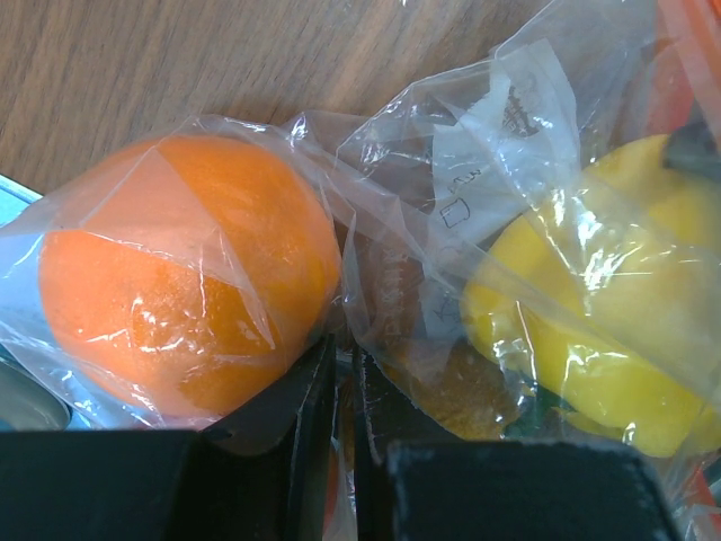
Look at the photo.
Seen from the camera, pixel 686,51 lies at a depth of 0.133 meters.
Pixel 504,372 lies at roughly 0.144 meters from the camera.
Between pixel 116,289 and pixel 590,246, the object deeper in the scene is pixel 590,246.
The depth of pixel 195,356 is 0.103 meters.
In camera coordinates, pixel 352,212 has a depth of 0.146 meters.
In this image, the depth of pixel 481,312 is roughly 0.140 meters.
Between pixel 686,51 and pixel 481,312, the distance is 0.102 meters.
